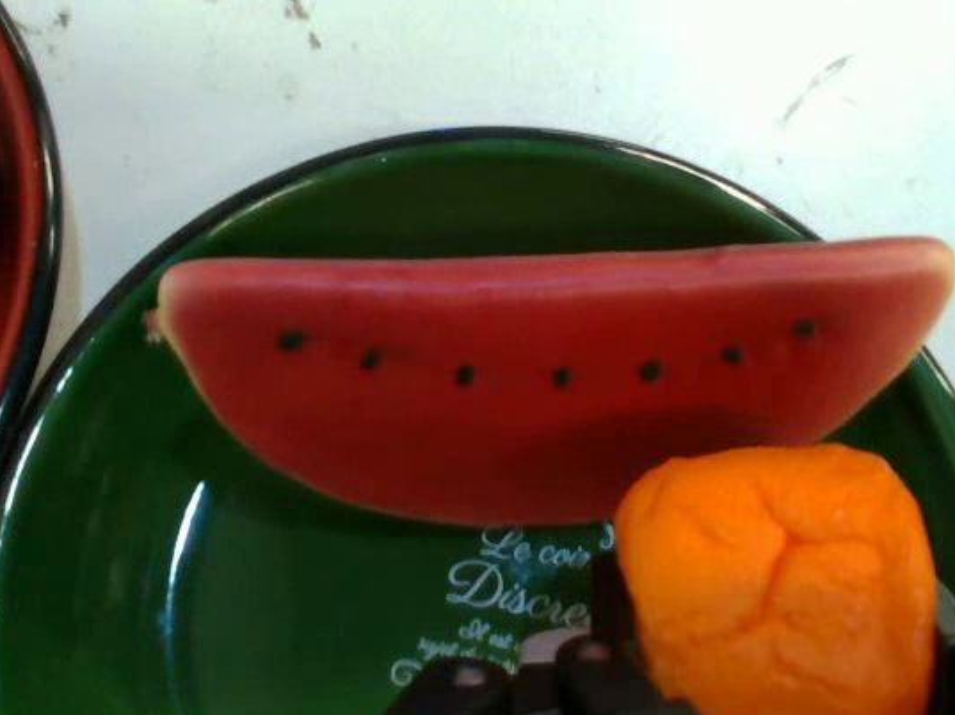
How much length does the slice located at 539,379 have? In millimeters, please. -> Approx. 141 mm.
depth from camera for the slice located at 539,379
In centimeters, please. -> Approx. 21 cm.
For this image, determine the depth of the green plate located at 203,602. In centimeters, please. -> Approx. 26 cm.
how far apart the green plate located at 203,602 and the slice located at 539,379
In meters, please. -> Approx. 0.10 m.
